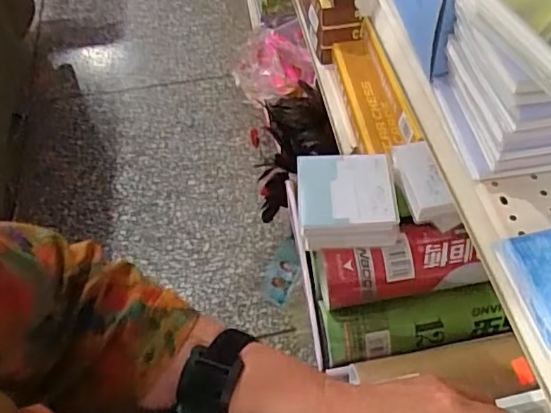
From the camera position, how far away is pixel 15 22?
145.4cm

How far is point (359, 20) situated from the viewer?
0.722 meters

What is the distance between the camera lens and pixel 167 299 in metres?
0.391

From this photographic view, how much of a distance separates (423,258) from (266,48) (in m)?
0.990

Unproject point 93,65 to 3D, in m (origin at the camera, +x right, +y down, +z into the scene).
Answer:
(-0.519, -0.408, 1.690)

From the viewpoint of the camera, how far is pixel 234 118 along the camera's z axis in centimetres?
149.3

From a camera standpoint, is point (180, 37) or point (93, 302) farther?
point (180, 37)

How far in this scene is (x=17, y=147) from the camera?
1.514 meters

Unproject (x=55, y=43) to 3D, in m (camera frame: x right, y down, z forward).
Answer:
(-0.637, -0.482, 1.735)

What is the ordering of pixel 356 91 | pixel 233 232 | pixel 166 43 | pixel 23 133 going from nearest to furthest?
pixel 356 91
pixel 233 232
pixel 23 133
pixel 166 43

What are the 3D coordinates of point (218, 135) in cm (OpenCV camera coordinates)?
(-14.3, -18.7, 148.9)

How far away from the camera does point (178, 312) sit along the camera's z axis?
0.390 metres

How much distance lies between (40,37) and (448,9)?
1627mm

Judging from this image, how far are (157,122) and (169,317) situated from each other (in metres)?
1.189

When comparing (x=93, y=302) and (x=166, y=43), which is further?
(x=166, y=43)

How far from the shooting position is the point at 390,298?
0.511 meters

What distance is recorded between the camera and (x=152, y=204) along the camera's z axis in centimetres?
136.4

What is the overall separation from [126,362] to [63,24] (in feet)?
5.269

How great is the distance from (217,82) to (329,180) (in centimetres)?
117.0

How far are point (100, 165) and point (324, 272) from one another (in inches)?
41.81

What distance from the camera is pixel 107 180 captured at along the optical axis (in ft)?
4.659

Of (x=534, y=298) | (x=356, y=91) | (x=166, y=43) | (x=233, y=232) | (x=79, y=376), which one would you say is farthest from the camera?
(x=166, y=43)

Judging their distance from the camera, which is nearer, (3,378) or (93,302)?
(3,378)
